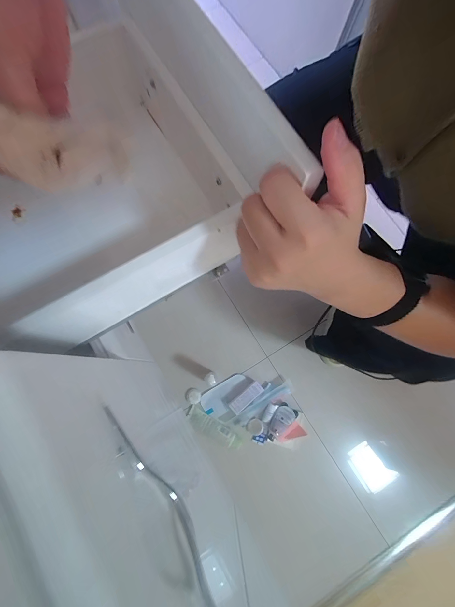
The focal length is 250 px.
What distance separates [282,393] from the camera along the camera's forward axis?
681 mm

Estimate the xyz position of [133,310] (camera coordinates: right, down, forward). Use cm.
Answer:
(-10.2, 1.0, 26.7)

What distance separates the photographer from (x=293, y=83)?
43.1cm

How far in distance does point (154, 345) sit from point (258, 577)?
2.447 ft

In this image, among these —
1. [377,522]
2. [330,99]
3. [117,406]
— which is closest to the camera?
[330,99]

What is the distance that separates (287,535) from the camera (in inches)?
30.85

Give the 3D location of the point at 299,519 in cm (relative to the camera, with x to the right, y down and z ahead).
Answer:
(24.8, 75.5, 82.5)

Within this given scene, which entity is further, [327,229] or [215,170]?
[215,170]

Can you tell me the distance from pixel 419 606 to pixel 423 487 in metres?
0.296

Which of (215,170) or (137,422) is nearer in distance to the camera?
(215,170)

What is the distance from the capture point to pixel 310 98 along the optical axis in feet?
1.461

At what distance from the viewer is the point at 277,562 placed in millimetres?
702

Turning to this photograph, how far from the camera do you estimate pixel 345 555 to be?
2.118 feet

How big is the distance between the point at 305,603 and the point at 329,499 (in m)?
0.361

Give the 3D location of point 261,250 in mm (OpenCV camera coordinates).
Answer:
(22, -34, 174)

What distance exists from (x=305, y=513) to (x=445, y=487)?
433mm

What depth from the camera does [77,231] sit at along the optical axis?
0.942 ft

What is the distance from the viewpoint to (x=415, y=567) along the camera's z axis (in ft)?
2.281

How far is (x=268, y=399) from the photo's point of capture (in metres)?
0.666

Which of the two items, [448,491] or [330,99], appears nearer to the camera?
[330,99]

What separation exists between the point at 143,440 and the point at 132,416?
67 millimetres

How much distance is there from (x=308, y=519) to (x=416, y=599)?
11.84 inches

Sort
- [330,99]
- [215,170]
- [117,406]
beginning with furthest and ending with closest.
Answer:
[117,406] → [330,99] → [215,170]
